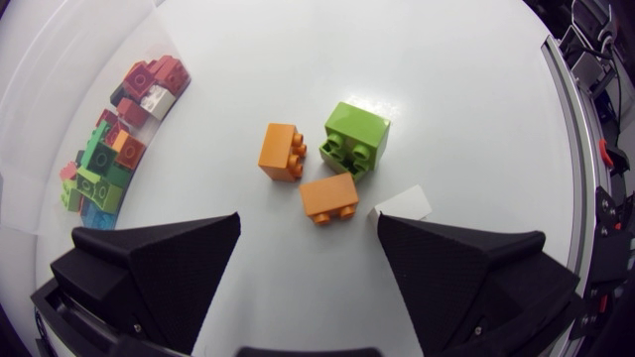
The range from the camera to the green brick located at (354, 134) is 114mm.
Given point (308, 38) and the white brick located at (403, 202), the farther one from the lens is point (308, 38).
From the viewpoint, point (296, 171) is farther than point (430, 255) by approximately 95mm.
